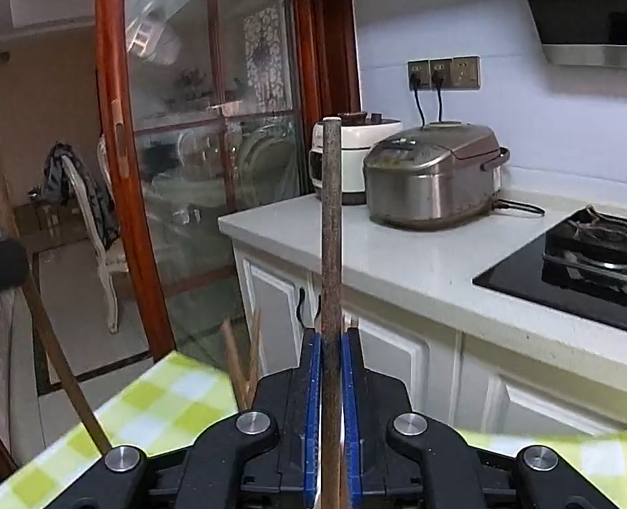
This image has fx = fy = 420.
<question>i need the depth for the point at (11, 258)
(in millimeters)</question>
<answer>around 117 millimeters</answer>
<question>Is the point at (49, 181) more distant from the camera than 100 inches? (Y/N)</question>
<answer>N</answer>
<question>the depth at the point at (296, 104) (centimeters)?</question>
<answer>around 143.7 centimeters</answer>
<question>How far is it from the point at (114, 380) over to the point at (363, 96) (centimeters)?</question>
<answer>around 169.0 centimeters</answer>
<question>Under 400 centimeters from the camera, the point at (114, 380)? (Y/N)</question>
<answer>Y</answer>
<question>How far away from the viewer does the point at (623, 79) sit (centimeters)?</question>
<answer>around 69.8 centimeters</answer>
